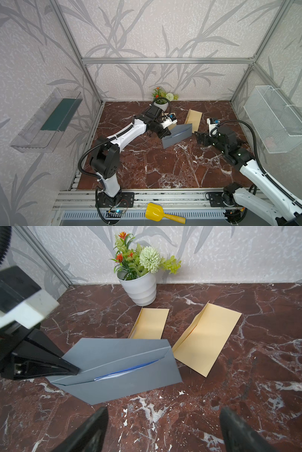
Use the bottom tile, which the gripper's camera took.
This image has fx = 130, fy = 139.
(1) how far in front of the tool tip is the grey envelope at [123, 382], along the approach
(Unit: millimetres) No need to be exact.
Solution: Roughly 129 mm ahead of the tips.
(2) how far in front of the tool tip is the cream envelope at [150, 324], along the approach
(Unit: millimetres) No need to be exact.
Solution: Roughly 347 mm ahead of the tips.
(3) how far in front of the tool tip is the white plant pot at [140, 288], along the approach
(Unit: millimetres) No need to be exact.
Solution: Roughly 378 mm ahead of the tips.
